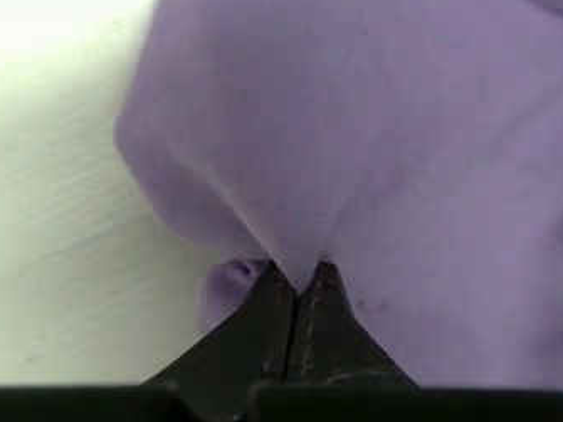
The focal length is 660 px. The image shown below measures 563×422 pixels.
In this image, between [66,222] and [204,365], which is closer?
[204,365]

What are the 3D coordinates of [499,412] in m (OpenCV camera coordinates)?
(0.011, 0.010, 0.033)

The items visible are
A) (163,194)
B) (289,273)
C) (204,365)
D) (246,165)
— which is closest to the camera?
(204,365)

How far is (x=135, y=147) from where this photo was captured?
0.176 meters

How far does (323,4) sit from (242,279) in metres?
0.079

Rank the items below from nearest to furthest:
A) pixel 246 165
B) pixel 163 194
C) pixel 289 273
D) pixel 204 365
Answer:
pixel 204 365 → pixel 289 273 → pixel 246 165 → pixel 163 194

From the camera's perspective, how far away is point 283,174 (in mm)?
156

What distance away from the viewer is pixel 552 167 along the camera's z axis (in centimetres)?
17.6

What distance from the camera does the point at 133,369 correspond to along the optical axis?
0.201m

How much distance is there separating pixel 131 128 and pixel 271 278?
67mm

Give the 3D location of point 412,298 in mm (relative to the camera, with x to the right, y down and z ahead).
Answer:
(36, 24, 179)

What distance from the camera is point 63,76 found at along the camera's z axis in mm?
172

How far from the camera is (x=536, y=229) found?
18.1 centimetres

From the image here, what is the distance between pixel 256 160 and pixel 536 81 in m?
0.077

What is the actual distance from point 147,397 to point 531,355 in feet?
0.590

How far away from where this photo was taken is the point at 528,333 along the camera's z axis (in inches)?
7.58

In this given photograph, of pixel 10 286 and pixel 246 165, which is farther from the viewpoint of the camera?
pixel 10 286

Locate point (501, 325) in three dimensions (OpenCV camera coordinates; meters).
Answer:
(0.064, 0.033, 0.189)

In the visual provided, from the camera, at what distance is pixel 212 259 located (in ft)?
0.639

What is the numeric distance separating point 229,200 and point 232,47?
3.6 centimetres

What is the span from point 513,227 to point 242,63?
86 millimetres

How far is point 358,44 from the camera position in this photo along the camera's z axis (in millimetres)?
158

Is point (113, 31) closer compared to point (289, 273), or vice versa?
point (289, 273)
